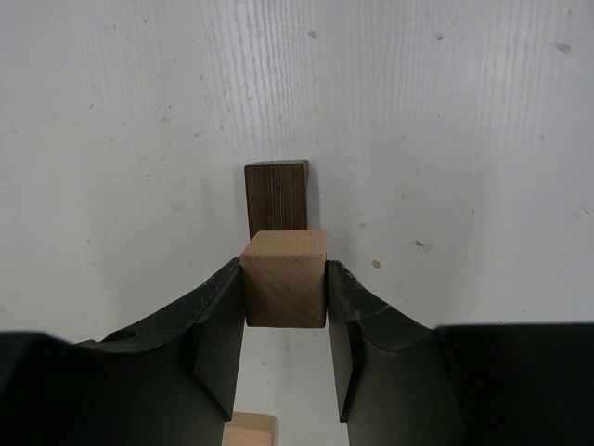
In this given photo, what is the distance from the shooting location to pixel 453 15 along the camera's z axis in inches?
6.95

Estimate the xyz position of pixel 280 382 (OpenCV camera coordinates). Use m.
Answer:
(-0.012, 0.101, 0.237)

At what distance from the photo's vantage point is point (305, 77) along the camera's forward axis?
19.0 cm

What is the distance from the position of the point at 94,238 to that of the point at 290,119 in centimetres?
14.1

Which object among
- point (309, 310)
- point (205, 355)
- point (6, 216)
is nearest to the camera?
point (205, 355)

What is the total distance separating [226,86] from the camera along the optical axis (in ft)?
0.639

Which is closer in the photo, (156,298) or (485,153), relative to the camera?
(485,153)

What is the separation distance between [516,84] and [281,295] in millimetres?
159

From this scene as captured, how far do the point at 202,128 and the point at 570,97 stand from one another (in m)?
0.191

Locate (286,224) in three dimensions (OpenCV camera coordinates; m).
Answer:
(-0.007, -0.002, 0.181)

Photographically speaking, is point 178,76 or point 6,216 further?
point 6,216

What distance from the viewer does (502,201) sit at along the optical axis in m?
0.196

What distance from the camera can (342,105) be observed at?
0.629 ft

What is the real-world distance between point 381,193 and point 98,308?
0.637 feet

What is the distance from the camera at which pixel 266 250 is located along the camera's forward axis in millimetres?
132

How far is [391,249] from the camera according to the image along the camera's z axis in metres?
0.208

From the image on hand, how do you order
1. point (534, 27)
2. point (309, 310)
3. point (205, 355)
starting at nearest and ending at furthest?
point (205, 355) < point (309, 310) < point (534, 27)

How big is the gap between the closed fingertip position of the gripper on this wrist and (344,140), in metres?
0.084

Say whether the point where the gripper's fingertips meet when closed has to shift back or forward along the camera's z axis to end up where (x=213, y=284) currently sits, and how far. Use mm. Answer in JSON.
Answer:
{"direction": "back", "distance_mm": 36}

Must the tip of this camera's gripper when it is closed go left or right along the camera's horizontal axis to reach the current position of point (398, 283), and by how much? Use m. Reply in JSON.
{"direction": "right", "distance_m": 0.064}

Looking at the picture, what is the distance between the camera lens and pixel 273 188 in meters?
0.177

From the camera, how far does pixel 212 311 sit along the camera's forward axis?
9.1cm

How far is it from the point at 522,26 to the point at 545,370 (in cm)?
20.1

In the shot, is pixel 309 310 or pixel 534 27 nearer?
pixel 309 310

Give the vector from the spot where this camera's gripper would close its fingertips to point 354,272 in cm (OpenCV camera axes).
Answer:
(3.8, 1.0, 6.5)

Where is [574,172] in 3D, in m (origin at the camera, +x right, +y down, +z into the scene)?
(0.145, -0.029, 0.189)
